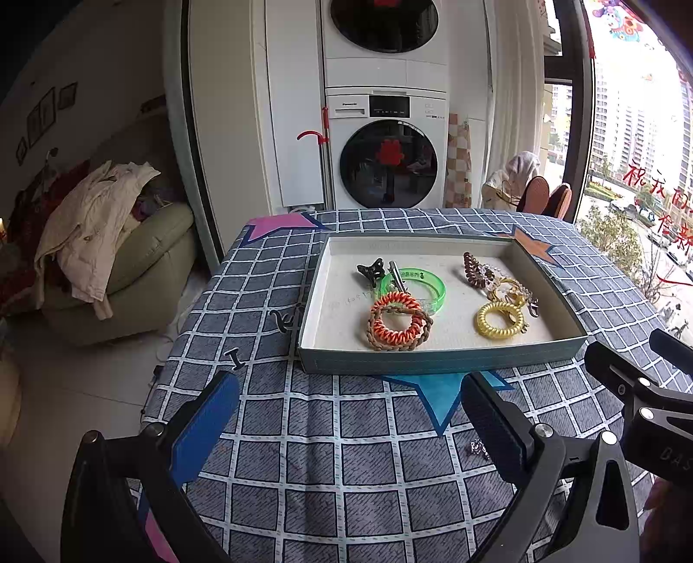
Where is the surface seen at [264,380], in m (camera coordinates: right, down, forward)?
(-0.077, 0.076, 0.225)

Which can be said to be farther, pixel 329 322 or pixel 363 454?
pixel 329 322

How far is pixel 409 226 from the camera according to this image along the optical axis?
46.2 centimetres

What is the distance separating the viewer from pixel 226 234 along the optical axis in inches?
41.98

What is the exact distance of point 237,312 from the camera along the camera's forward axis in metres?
0.305

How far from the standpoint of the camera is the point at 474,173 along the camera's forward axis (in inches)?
52.02

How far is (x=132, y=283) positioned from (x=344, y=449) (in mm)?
988

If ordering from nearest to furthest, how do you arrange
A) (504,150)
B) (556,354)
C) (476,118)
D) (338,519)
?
1. (338,519)
2. (556,354)
3. (504,150)
4. (476,118)

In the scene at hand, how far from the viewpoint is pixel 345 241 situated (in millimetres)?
372

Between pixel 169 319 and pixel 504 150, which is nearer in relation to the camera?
pixel 169 319

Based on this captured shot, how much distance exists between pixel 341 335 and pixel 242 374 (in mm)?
104

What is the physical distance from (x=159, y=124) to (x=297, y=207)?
876 millimetres

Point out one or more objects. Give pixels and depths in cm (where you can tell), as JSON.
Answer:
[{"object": "tiled floor", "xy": [87, 389]}, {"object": "green bangle", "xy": [427, 282]}, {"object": "small silver earring", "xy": [476, 448], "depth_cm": 16.3}, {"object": "orange coil hair tie", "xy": [396, 320]}, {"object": "yellow coil hair tie", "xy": [500, 320]}, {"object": "shallow teal box", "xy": [433, 361], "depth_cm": 20.8}]

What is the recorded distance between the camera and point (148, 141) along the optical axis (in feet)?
2.732

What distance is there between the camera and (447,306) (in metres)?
0.287

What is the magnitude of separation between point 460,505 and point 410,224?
0.436 metres

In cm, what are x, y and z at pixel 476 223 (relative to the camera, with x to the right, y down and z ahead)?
(25.2, -14.5, 47.7)

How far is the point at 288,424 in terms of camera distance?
18.9 centimetres
